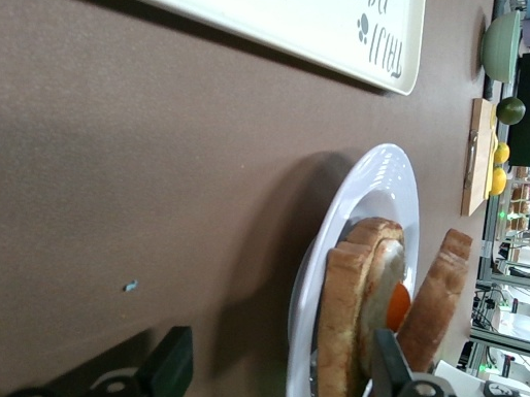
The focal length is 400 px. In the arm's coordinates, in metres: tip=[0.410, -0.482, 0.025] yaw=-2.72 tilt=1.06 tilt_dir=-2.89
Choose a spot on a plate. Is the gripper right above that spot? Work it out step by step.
Plate: pixel (378, 188)
Where the gripper would land: (214, 335)
Offset right in the picture ~ 0.130 m
Offset up in the picture ~ 0.049 m
Picture right, in the arm's axes = (cos(yaw), sin(yaw)) = (cos(-2.72), sin(-2.72)) = (-0.912, -0.409)
Picture up, in the arm's axes = (-sin(yaw), cos(yaw)) = (0.409, -0.912)
Move = offset right * picture right + offset up * picture up = 0.130 * (-0.912, -0.409) + 0.049 * (0.409, -0.912) = (-0.099, -0.098) m
Target = tip + move = (0.410, -0.482) + (-0.099, -0.098) = (0.311, -0.580) m
Distance to move = sqrt((-0.099)**2 + (-0.098)**2) = 0.139 m
Lined up (within 0.02 m)? 0.139 >= 0.02, so no
